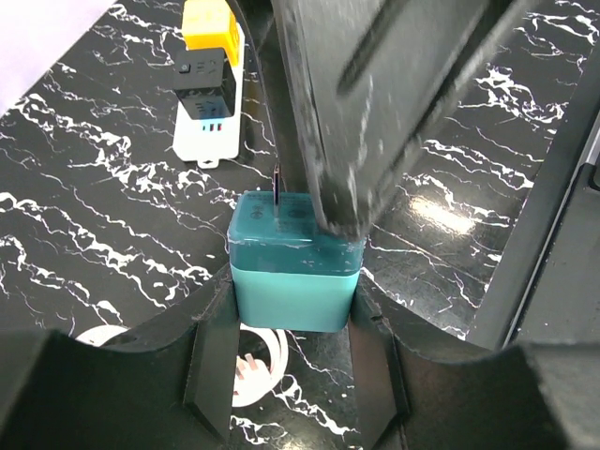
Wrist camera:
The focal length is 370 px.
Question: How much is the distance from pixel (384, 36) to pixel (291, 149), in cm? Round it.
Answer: 7 centimetres.

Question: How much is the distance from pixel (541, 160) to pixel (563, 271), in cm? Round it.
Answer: 14 centimetres.

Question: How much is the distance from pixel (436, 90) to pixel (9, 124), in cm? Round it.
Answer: 66 centimetres.

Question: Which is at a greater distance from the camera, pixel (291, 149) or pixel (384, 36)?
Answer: Pixel (291, 149).

